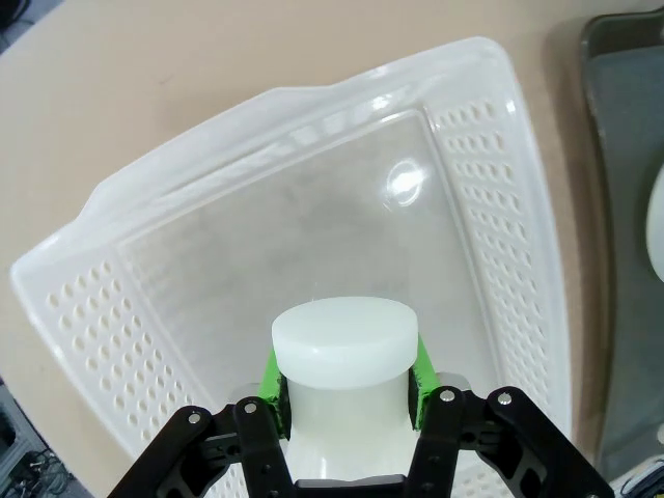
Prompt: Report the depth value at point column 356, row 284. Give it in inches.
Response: 7.8 in

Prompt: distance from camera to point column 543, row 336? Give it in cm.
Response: 14.1 cm

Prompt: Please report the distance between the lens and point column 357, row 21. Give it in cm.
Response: 16.0 cm

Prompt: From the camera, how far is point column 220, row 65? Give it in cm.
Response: 16.6 cm

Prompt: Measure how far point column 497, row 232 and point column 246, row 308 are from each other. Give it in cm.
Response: 13.5 cm

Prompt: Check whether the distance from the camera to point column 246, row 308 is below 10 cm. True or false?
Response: False

